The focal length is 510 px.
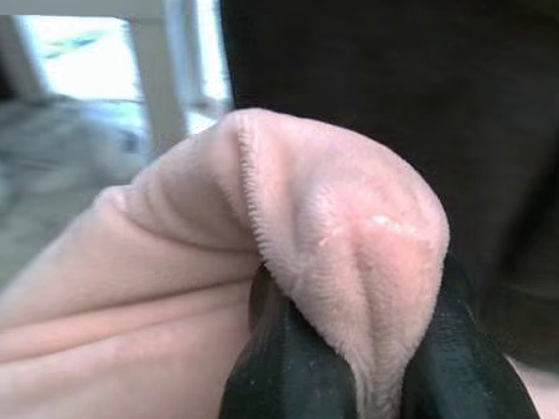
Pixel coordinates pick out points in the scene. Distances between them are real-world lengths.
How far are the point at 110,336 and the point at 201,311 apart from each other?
23 millimetres

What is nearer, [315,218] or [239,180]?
[315,218]

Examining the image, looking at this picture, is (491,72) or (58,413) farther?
(491,72)

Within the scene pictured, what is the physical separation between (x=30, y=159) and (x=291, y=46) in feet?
2.297

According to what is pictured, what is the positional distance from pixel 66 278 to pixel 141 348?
24mm

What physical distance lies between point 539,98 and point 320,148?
224mm

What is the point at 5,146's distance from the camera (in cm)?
85.5

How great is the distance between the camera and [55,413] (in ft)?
0.371

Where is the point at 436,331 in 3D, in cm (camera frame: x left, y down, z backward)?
(-1.9, 1.5, -5.8)

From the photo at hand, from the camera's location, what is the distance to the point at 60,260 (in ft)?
0.392

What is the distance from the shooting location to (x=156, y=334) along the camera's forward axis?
0.368 feet

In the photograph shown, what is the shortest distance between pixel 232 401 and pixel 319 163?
0.036 meters

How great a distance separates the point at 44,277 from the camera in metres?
0.120

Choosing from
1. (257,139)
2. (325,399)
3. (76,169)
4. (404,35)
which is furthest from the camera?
(76,169)

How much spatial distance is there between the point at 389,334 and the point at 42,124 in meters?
0.934

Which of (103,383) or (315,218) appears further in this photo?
(103,383)

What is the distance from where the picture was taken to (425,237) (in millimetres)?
62

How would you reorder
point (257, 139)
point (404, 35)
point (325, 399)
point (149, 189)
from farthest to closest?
point (404, 35) → point (149, 189) → point (257, 139) → point (325, 399)

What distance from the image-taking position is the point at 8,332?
0.120 meters

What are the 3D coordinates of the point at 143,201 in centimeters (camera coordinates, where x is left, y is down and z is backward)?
(2.9, -0.2, -11.1)

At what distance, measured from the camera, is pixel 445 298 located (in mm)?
63

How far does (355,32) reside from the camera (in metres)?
0.250

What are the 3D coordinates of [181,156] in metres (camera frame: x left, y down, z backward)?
(0.019, -0.010, -0.101)
